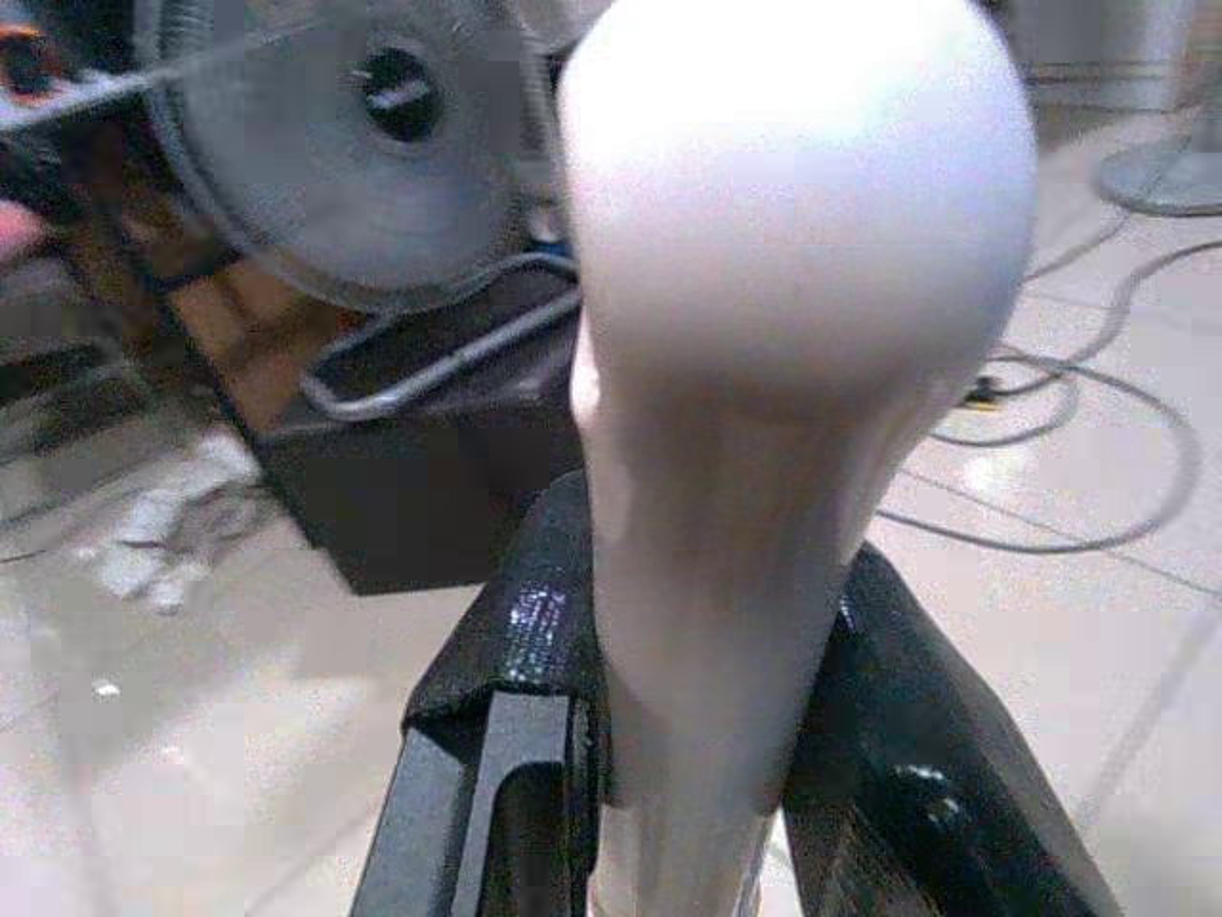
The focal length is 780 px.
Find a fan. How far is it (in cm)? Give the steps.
Pixel: (340, 132)
Edge pixels: (168, 156), (518, 156)
Size in pixels = 518 - 168 = 350 px
Physical size ≈ 36.8 cm
Distance = focal length · physical size / size in pixels = 780 · 36.8 / 350 = 82.0 cm
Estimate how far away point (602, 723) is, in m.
0.067
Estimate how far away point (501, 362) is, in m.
0.920
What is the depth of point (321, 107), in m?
0.770
